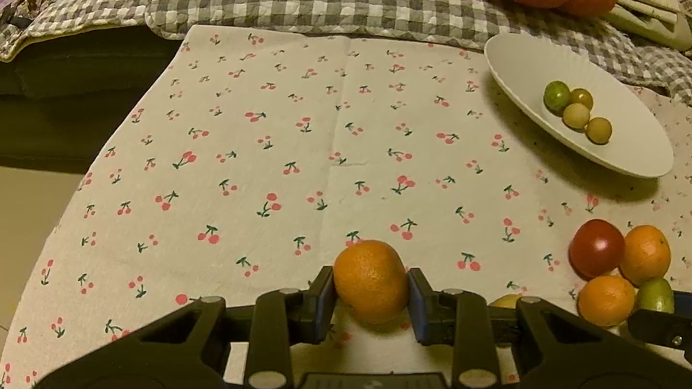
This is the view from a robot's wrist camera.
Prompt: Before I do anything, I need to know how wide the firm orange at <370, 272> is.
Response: I'd put it at 3 cm.

